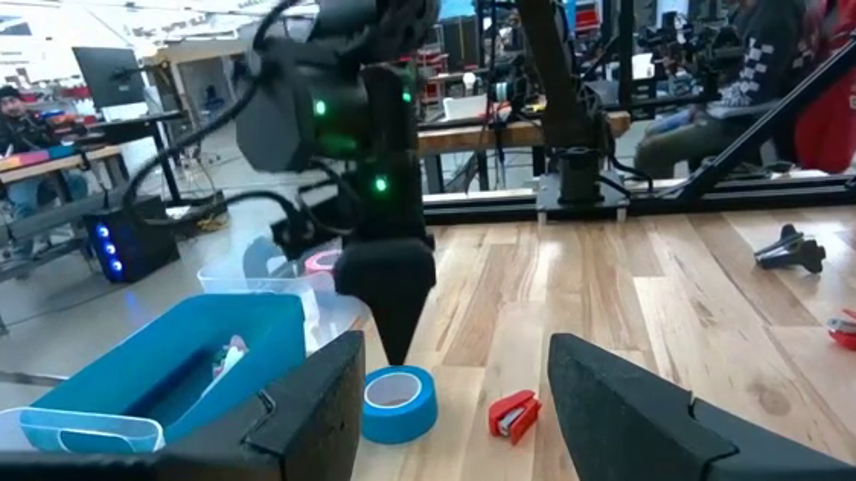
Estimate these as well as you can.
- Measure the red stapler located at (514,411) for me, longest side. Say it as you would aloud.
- Four centimetres
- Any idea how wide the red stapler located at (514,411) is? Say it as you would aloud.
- Three centimetres
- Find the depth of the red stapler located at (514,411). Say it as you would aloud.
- Thirty-five centimetres
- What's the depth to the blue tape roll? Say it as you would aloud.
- Thirty-eight centimetres
